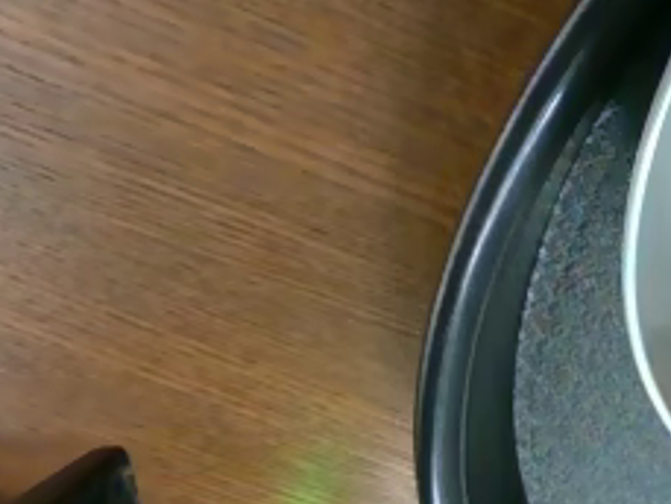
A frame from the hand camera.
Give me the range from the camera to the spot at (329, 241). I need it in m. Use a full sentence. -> Along the camera's viewing axis, the spot at (329, 241) is 0.168 m out.
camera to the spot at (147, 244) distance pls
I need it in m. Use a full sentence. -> Relative to the camera, the spot at (147, 244) sits at a depth of 0.175 m.
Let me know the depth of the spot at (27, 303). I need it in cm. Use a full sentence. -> Measured from the camera, the spot at (27, 303) is 19.0 cm away.
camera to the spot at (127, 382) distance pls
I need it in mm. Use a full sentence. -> From the lens, the spot at (127, 382) is about 200 mm away.
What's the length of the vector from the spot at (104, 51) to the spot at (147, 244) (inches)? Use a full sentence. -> In the real scene, the spot at (104, 51) and the spot at (147, 244) are separated by 1.5 in, point to point.
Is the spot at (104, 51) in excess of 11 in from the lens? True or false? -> false
